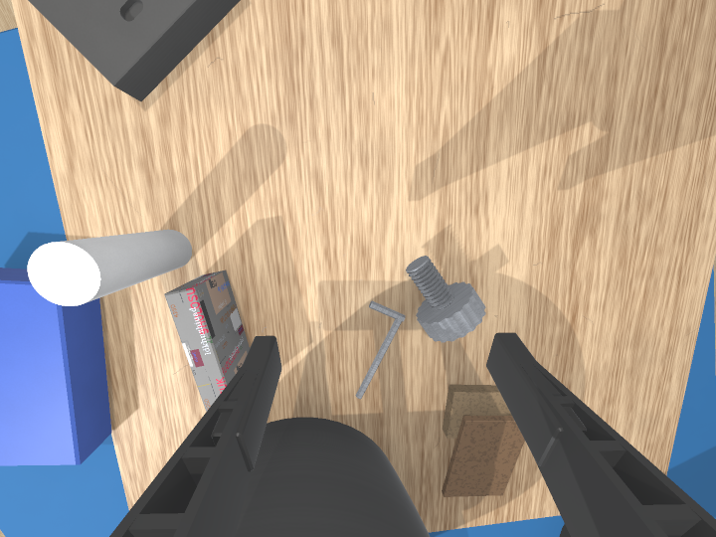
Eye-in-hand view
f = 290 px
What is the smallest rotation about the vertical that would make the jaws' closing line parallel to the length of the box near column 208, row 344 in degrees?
79
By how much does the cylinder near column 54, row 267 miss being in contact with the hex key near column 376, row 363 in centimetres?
11.3
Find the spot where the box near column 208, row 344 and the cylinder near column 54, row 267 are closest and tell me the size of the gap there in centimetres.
1.1
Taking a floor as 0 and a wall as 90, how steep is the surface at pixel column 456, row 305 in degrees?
87
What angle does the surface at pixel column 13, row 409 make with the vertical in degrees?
90
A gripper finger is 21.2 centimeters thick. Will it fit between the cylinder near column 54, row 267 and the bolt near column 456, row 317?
No
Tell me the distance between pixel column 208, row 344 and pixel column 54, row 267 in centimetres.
6.4
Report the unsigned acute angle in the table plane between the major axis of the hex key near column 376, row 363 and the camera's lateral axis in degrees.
64
